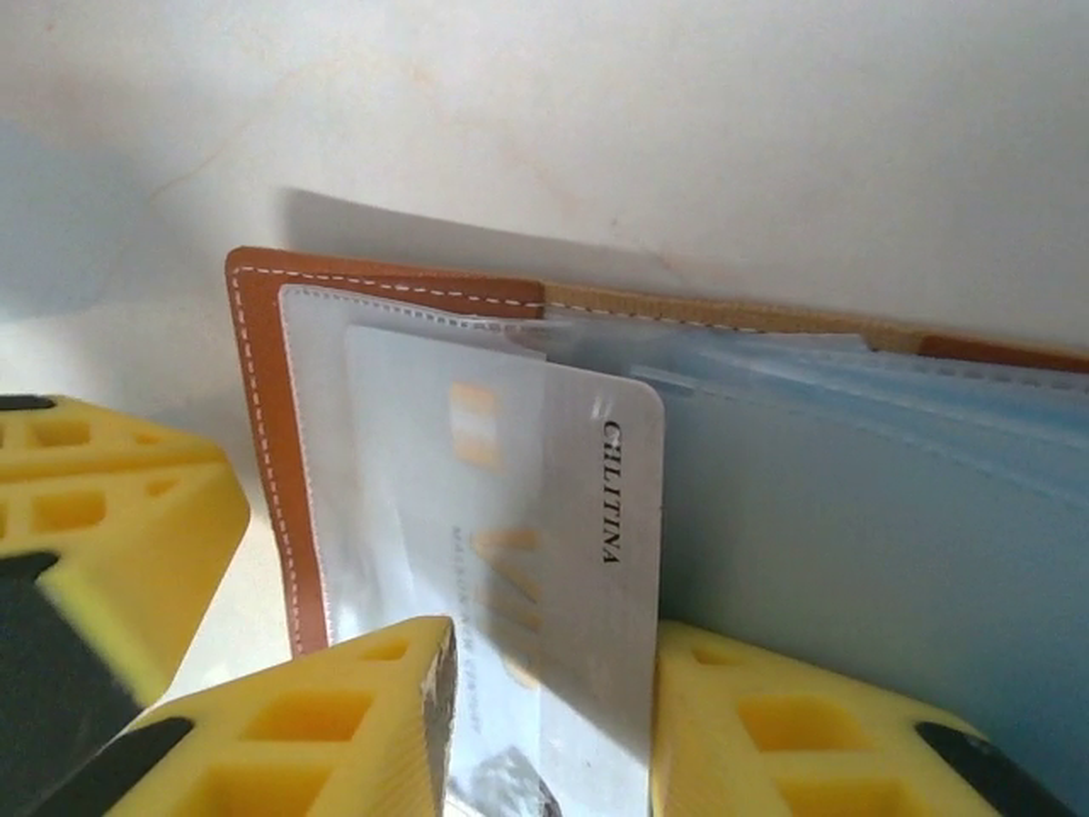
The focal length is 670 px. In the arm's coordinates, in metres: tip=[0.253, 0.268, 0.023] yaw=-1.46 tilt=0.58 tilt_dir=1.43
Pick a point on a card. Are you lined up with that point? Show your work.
Card: pixel (509, 494)
Where the gripper would land: (550, 647)
Gap right in the picture ≈ -0.005 m
Gap up in the picture ≈ 0.024 m
Picture right, in the arm's axes = (cos(yaw), sin(yaw)) = (cos(-1.46), sin(-1.46)) = (0.111, -0.994)
Picture up, in the arm's axes = (-sin(yaw), cos(yaw)) = (0.994, 0.111)
Move = gap right × picture right + gap up × picture up = -0.005 × (0.111, -0.994) + 0.024 × (0.994, 0.111) = (0.023, 0.008) m
New position = tip + move = (0.253, 0.268) + (0.023, 0.008) = (0.276, 0.276) m
Length of the move = √(0.023² + 0.008²) = 0.024 m
Lined up (within 0.02 m)? 0.024 ≥ 0.02, so no
